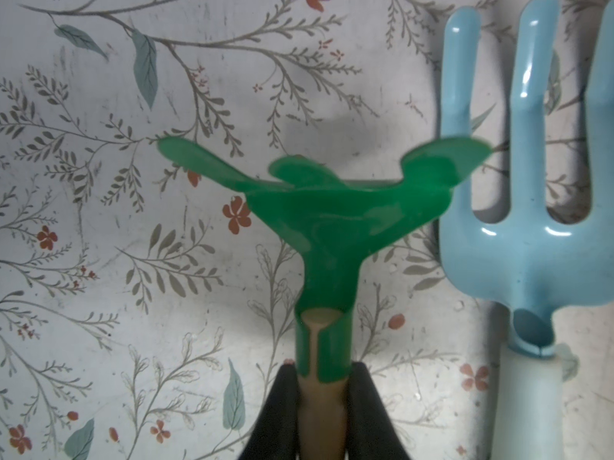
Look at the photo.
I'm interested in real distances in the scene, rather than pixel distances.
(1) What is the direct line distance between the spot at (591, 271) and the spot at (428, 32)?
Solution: 4.3 in.
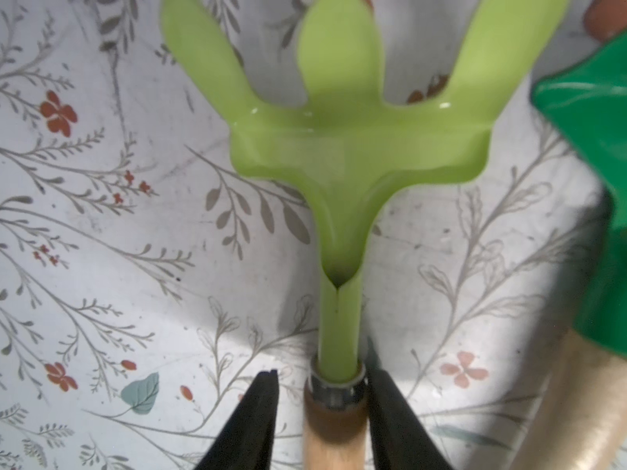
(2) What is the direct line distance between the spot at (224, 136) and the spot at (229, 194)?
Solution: 0.7 in.
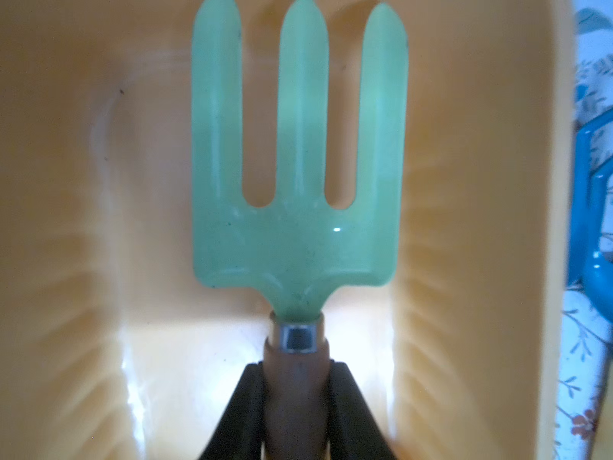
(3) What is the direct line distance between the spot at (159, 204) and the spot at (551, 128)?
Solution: 5.2 in.
